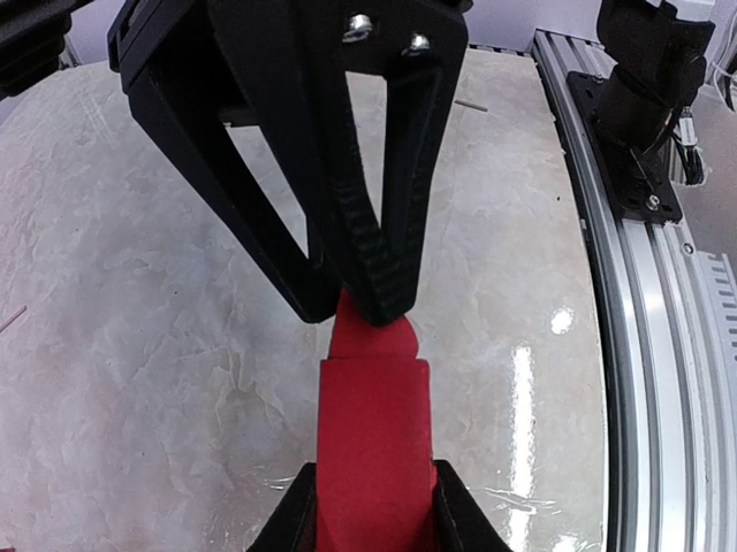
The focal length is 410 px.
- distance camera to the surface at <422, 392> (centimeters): 9
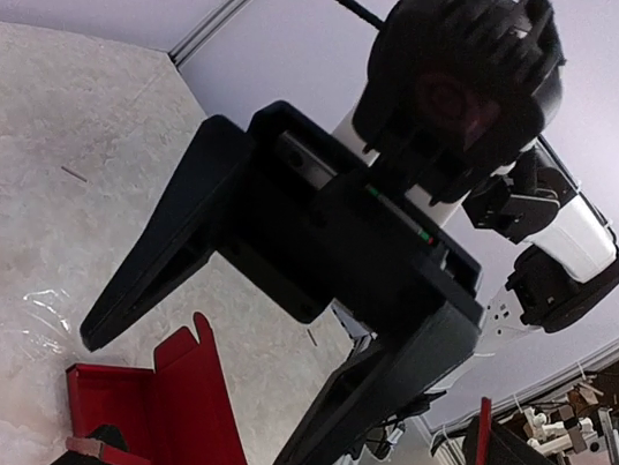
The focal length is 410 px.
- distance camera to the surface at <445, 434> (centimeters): 80
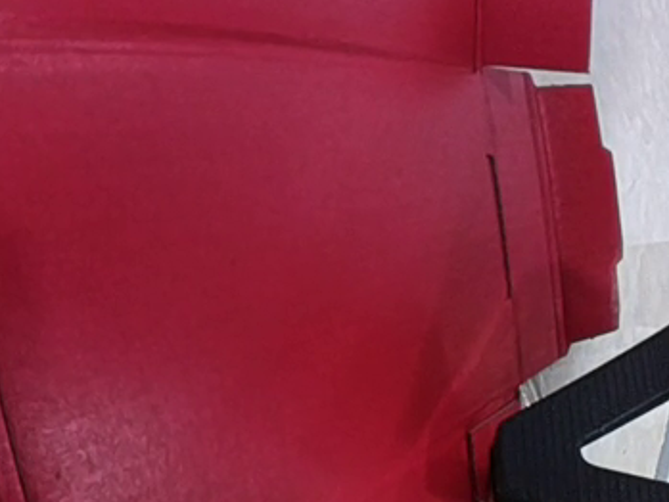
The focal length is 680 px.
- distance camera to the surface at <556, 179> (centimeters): 18
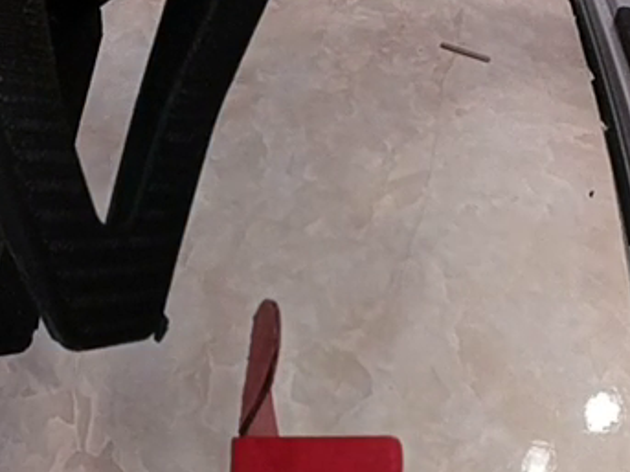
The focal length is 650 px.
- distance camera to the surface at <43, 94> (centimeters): 7
